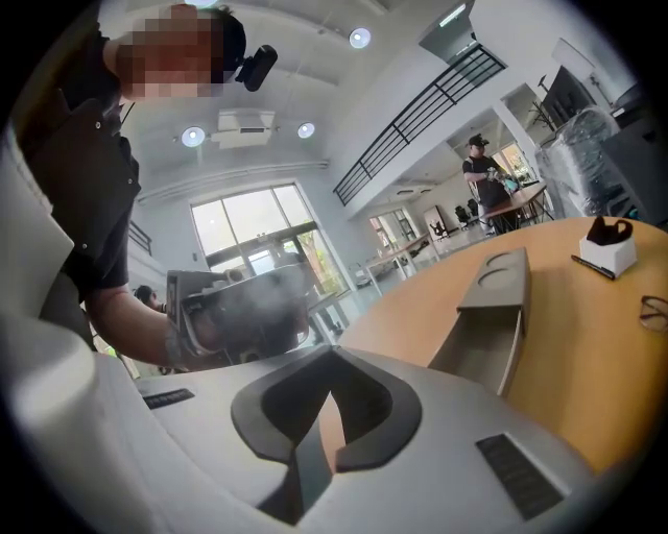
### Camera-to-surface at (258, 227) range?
Around 5.06 metres

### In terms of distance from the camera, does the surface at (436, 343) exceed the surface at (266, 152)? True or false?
False

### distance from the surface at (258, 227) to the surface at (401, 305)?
Around 5.49 metres

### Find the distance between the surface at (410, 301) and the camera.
Around 0.63 metres

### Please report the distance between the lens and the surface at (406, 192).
Around 6.45 metres

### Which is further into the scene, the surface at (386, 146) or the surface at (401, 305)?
The surface at (386, 146)

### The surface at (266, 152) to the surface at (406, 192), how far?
Around 6.12 metres

